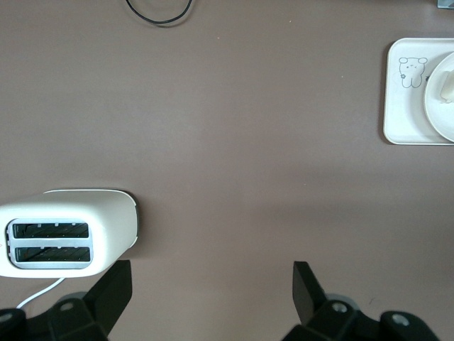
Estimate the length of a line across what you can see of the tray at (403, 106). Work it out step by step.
Physical span: about 22.4 cm
Opposite edges: (418, 38), (418, 144)
Span in the image = 144 - 38 = 106 px
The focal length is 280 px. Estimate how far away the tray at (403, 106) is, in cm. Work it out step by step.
Distance = focal length * physical span / span in the image = 280 * 22.4 / 106 = 59.2 cm
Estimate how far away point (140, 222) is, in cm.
62.0
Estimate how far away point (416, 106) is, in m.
0.59
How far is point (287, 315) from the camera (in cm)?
63.7
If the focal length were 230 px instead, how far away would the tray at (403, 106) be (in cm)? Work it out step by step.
Distance = focal length * physical span / span in the image = 230 * 22.4 / 106 = 48.6 cm
